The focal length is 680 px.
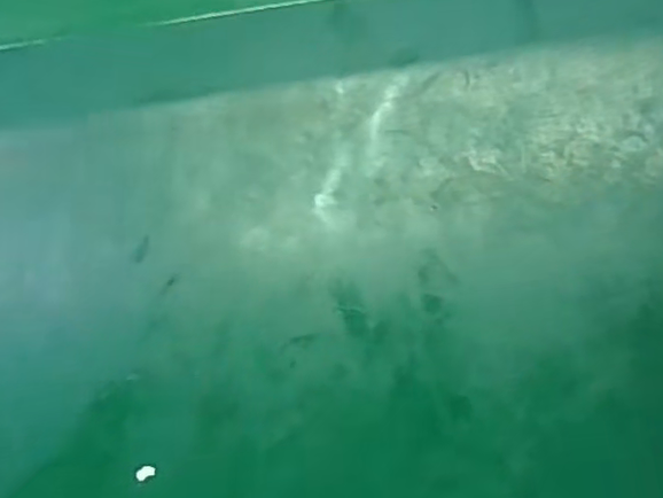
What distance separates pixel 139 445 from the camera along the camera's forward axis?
0.352 metres

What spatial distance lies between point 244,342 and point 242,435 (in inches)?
1.77

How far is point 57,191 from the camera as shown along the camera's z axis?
0.377 meters

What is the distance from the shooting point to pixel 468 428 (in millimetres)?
332

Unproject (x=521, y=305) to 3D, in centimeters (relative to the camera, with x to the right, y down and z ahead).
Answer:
(9.6, 2.8, 33.4)

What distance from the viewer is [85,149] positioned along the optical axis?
0.379m

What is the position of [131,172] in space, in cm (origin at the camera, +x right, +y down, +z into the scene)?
(-10.5, -4.2, 37.5)

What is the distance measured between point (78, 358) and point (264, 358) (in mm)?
95

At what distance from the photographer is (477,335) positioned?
1.104 feet

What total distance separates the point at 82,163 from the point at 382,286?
17.5cm

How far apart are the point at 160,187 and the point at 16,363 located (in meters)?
0.114

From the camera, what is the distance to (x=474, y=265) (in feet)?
1.122

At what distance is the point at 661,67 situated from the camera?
13.64 inches

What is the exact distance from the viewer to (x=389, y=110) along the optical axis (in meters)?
0.363

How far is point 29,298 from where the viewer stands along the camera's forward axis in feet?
1.226

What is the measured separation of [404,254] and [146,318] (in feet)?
0.447

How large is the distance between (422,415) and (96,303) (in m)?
0.177

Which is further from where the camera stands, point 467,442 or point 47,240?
point 47,240

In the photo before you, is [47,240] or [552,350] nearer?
[552,350]

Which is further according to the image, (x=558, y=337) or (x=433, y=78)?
(x=433, y=78)

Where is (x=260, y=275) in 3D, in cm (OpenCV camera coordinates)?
(-3.5, 1.3, 35.7)
